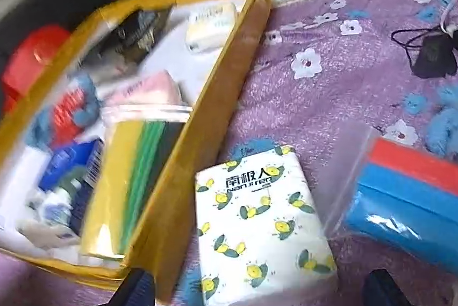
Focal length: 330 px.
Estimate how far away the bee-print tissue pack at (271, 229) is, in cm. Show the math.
True span ≈ 5.1 cm
Endpoints: (199, 251), (317, 216)
Apparent span = √((317 − 199)² + (251 − 216)²) = 123 px
Distance = focal length × true span ÷ apparent span = 330 × 5.1 ÷ 123 = 13.7 cm
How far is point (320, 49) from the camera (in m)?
0.230
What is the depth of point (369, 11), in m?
0.268
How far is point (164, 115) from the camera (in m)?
0.179
